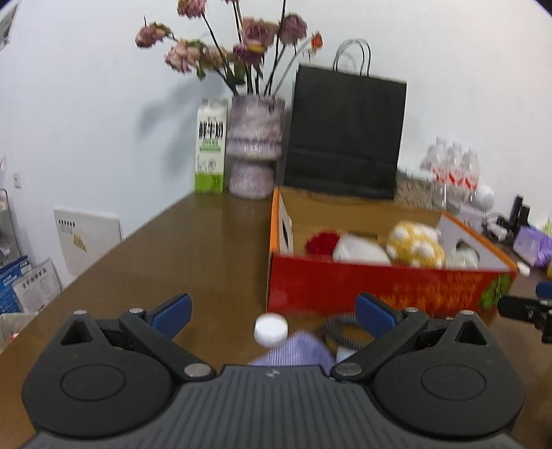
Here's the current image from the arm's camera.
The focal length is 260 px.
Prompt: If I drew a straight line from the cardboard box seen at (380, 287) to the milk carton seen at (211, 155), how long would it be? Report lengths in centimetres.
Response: 50.9 cm.

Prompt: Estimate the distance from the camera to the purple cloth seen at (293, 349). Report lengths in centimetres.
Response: 19.2 cm.

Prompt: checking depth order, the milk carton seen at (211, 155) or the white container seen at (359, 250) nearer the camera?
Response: The white container.

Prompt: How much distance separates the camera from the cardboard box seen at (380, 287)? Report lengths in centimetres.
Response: 22.5 cm.

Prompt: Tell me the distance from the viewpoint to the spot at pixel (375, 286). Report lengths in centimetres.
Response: 22.5 cm.

